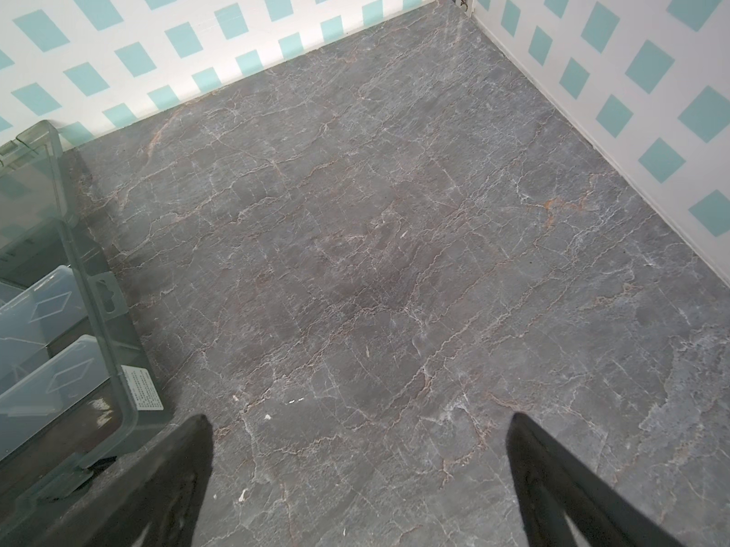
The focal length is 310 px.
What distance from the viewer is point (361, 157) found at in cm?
30.9

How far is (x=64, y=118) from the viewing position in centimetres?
36.7

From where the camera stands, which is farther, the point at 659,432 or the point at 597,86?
the point at 597,86

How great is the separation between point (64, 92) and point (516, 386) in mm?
551

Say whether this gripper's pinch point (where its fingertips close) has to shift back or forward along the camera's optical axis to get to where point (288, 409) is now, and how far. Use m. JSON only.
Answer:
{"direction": "forward", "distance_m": 0.135}

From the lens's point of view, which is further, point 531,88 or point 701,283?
point 531,88

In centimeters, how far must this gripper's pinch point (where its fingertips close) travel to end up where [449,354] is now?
15.2

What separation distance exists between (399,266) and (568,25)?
0.299m

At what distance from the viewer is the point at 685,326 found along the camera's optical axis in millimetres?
224

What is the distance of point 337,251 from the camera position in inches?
10.77

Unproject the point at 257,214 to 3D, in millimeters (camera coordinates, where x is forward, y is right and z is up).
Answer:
(297, -106, 55)

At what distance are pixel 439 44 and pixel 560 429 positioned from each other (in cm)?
38.3

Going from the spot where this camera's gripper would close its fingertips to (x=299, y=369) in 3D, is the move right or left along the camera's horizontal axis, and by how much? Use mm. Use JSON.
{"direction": "left", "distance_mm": 48}

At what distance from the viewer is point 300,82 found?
35.9 cm

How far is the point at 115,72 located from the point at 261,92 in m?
0.175

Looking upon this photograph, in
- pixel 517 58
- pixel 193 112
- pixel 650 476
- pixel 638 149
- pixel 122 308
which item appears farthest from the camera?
pixel 517 58

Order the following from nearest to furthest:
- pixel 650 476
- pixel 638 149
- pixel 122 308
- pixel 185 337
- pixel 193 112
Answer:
pixel 650 476 < pixel 122 308 < pixel 185 337 < pixel 638 149 < pixel 193 112

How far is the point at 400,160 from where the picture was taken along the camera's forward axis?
302 millimetres

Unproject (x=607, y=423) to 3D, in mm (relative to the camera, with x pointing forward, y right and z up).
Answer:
(208, 159, -92)

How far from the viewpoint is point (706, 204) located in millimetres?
264

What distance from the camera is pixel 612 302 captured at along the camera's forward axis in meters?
0.235

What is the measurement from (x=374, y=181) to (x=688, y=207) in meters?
0.281

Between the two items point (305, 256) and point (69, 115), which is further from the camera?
point (69, 115)

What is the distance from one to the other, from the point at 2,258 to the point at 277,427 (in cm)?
26.7

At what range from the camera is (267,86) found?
0.362m

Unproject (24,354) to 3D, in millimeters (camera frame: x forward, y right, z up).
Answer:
(242, -272, -60)

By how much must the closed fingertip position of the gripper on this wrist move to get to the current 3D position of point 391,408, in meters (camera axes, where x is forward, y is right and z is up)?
(0.128, 0.021, -0.043)
